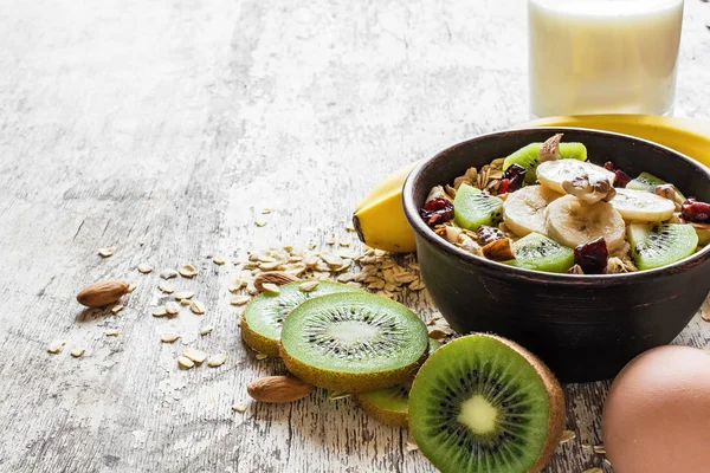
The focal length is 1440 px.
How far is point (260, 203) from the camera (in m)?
0.659
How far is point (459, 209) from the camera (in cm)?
53.7
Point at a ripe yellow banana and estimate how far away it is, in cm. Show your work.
Location: (386, 215)
Opposite edges: (382, 248), (389, 175)
Size in the image = sqrt((389 - 382)**2 + (248 - 175)**2) = 73 px
True size ~ 3.0 cm
Depth = focal length * true size / size in the image = 1440 * 3.0 / 73 = 59.2 cm
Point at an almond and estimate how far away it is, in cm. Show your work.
Location: (278, 389)
Opposite edges: (246, 389), (312, 389)
Size in the image = 312 - 246 = 66 px
True size ~ 2.4 cm
Depth = focal length * true size / size in the image = 1440 * 2.4 / 66 = 52.4 cm
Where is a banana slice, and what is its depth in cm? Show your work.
Location: (583, 222)
Opposite edges: (544, 215), (625, 229)
Size in the image = sqrt((625 - 544)**2 + (229 - 215)**2) = 82 px
True size ~ 2.9 cm
Depth = focal length * true size / size in the image = 1440 * 2.9 / 82 = 50.9 cm
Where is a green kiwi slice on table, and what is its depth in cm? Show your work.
Location: (353, 342)
Opposite edges: (281, 341), (427, 344)
Size in the image = sqrt((427 - 281)**2 + (344 - 341)**2) = 146 px
True size ~ 5.3 cm
Depth = focal length * true size / size in the image = 1440 * 5.3 / 146 = 52.3 cm
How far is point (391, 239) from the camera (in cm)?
59.2
